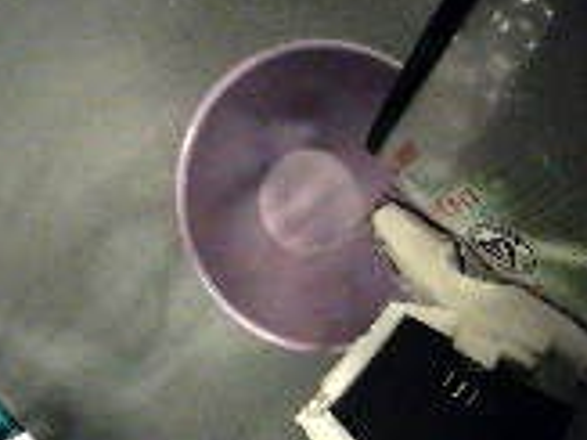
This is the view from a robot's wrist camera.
Input: What is the true 3D distance from pixel [268, 247] to pixel [153, 290] (m)? Just the number.
Output: 0.104
Input: pixel [347, 66] further from lens than pixel [181, 131]
(Y/N)
Output: N
Input: Estimate the real-world distance between pixel [347, 185] and pixel [102, 203]. Give it in m. Just the number.
Output: 0.193
